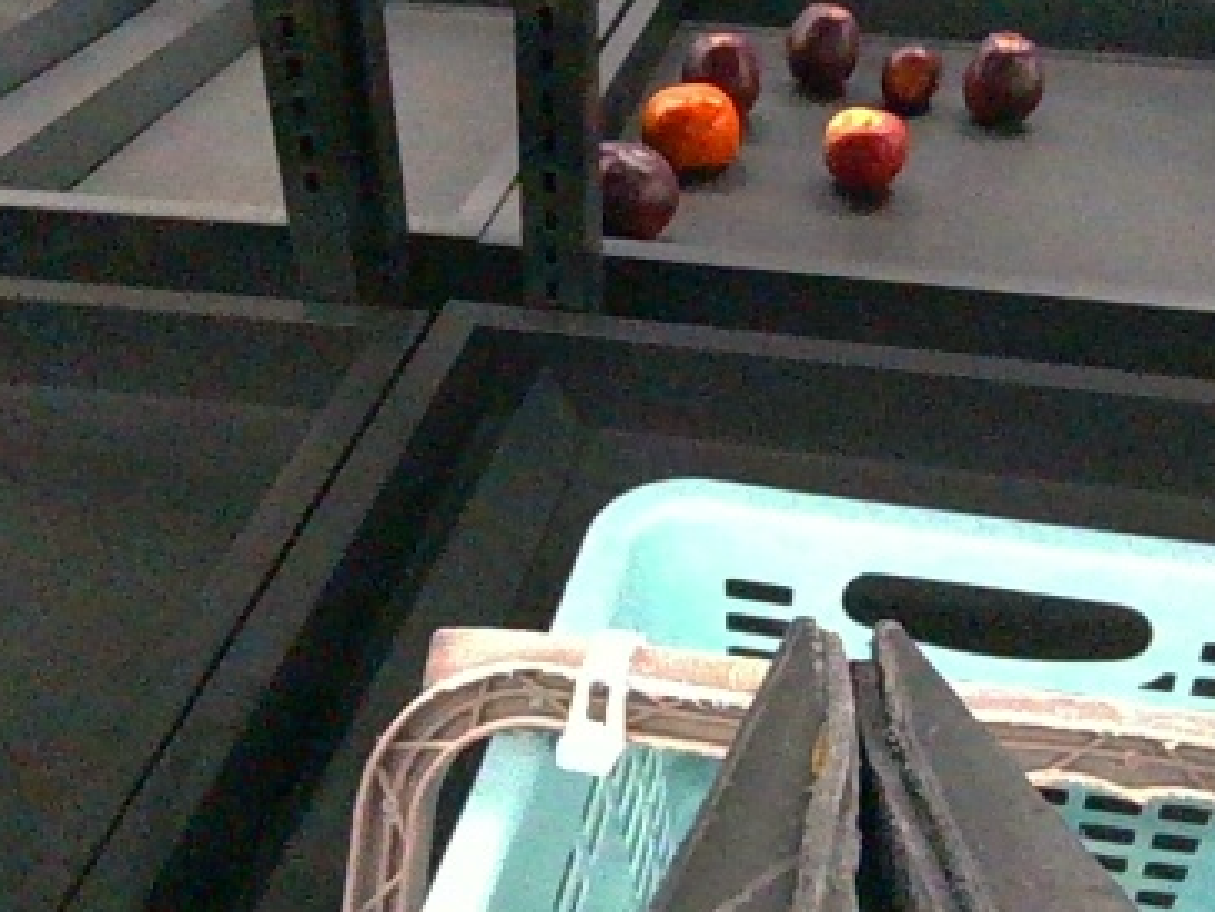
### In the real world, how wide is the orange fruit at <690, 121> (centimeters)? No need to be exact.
9 cm

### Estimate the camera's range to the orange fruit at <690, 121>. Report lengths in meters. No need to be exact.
1.20 m

